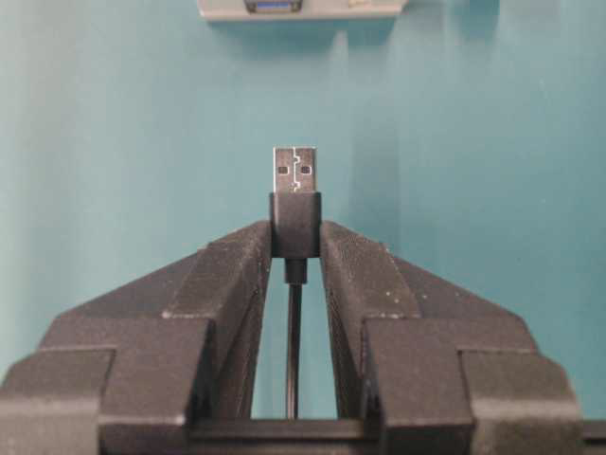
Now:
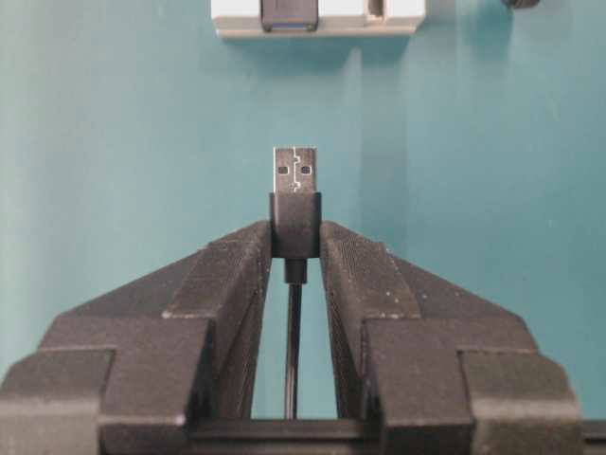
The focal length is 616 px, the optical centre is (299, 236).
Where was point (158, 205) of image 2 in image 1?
[141, 189]
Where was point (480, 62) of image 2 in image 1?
[467, 45]
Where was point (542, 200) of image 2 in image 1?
[532, 184]
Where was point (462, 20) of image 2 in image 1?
[448, 2]
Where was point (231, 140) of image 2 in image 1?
[215, 124]
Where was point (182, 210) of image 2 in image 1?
[165, 195]
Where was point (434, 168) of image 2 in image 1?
[422, 151]
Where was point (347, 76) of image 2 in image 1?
[334, 59]
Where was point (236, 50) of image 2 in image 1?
[220, 33]
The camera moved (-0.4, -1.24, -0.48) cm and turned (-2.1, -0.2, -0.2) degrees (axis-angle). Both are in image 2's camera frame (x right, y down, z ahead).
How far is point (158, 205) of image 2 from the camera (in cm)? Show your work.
Same point in image 1: (141, 189)
Lens distortion: small
Without the rotation = (141, 189) rotated by (2.1, 0.2, 0.2) degrees = (143, 166)
Disparity in y = 166 - 205 = -39 px
Pixels from centre = 166 - 236 = -70 px
Depth = (focal length * move down - pixels from centre * move ahead) / disparity = (616 * (-1.24) - (-70) * (-0.48)) / (-39) = (-763.84 - 33.6) / (-39) = -797.44 / (-39) = 20.4 cm
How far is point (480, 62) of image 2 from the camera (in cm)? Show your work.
Same point in image 1: (467, 45)
Lens distortion: small
Without the rotation = (467, 45) rotated by (2.1, 0.2, 0.2) degrees = (472, 20)
Disparity in y = 20 - 62 = -42 px
Pixels from centre = 20 - 236 = -216 px
Depth = (focal length * move down - pixels from centre * move ahead) / disparity = (616 * (-1.24) - (-216) * (-0.48)) / (-42) = (-763.84 - 103.68) / (-42) = -867.52 / (-42) = 20.7 cm
